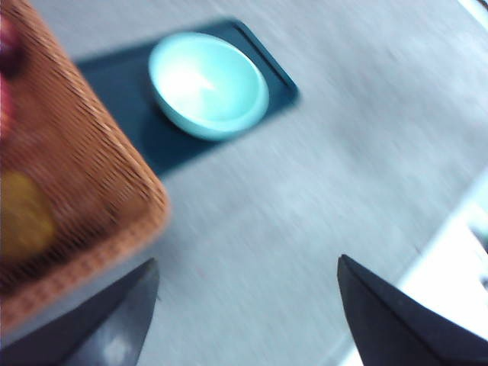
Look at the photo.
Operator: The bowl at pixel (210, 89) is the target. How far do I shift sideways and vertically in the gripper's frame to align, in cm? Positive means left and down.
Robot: [+5, -3]
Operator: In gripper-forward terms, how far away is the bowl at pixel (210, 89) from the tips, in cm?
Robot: 33
